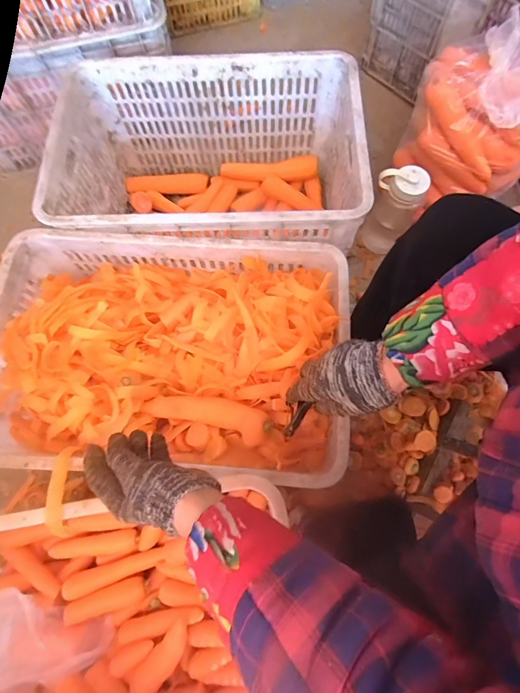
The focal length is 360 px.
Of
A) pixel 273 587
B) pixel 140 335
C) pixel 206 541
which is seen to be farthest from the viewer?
pixel 140 335

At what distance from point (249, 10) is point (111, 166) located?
28.91 inches

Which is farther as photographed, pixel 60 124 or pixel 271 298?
pixel 60 124

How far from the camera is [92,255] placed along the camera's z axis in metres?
0.595

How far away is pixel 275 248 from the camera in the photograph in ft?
1.807

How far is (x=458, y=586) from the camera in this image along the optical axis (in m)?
0.290

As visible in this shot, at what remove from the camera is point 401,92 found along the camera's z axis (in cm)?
96.4

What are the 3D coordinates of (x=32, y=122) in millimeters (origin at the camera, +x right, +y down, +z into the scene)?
(-521, -511, 813)

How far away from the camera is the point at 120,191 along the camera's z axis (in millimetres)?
833

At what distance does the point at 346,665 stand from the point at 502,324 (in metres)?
0.259

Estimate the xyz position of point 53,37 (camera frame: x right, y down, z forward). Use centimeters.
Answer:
(-39.3, -58.9, 67.7)

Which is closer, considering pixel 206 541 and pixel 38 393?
pixel 206 541

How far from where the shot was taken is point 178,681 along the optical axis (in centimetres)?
56.2

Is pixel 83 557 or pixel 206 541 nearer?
pixel 206 541

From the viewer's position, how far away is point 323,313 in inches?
21.13

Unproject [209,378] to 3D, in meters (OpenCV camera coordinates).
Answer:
(-0.073, 0.045, 0.511)

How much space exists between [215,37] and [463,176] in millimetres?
915

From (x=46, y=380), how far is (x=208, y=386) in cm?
24.1

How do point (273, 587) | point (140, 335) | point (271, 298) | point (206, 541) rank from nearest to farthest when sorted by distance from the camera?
point (273, 587) < point (206, 541) < point (271, 298) < point (140, 335)

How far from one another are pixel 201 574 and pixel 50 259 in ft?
1.835

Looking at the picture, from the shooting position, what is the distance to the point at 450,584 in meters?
0.295

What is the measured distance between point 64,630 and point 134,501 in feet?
1.424

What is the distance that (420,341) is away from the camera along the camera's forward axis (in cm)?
31.2
